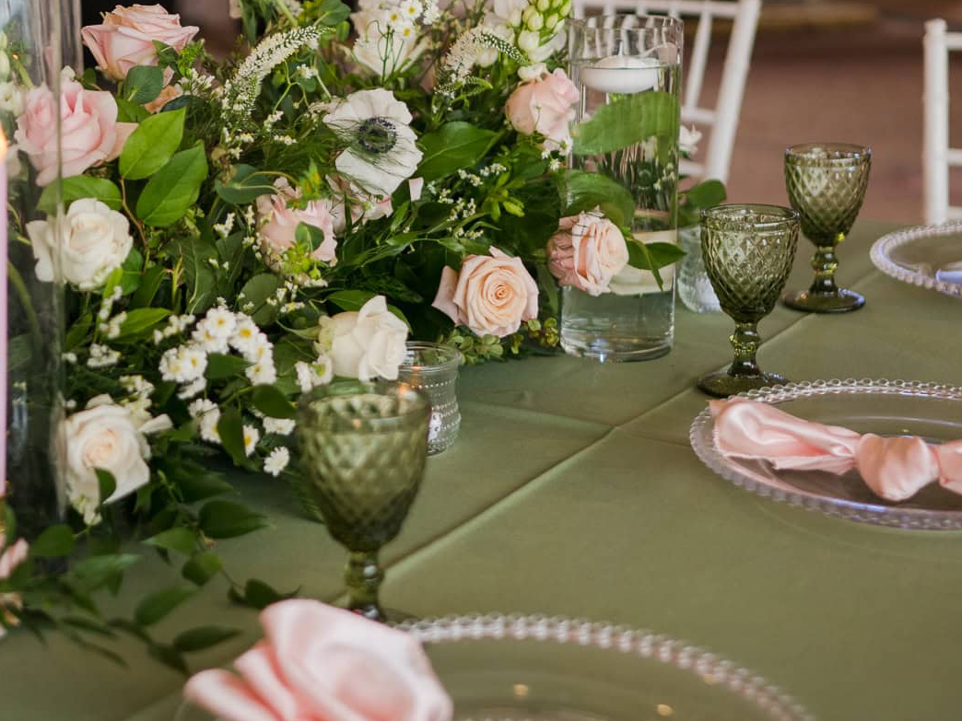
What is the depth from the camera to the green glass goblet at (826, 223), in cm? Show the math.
Edges: (827, 145), (827, 314)
Actual size across the view ≈ 15.3 cm
Apparent size = 314 - 145 = 169 px
Focal length ≈ 1920 px
Depth = focal length × actual size / apparent size = 1920 × 15.3 / 169 = 173.8 cm
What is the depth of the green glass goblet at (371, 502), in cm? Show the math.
Edges: (375, 387), (375, 620)
Actual size across the view ≈ 12.2 cm
Apparent size = 620 - 387 = 233 px
Depth = focal length × actual size / apparent size = 1920 × 12.2 / 233 = 100.5 cm
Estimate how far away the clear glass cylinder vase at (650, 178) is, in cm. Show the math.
Edges: (628, 12), (617, 362)
Actual size across the view ≈ 30.0 cm
Apparent size = √((628 - 617)² + (362 - 12)²) = 350 px
Depth = focal length × actual size / apparent size = 1920 × 30.0 / 350 = 164.6 cm
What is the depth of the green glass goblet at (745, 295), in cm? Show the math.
Edges: (750, 203), (747, 393)
Actual size across the view ≈ 14.7 cm
Apparent size = √((750 - 747)² + (393 - 203)²) = 190 px
Depth = focal length × actual size / apparent size = 1920 × 14.7 / 190 = 148.5 cm
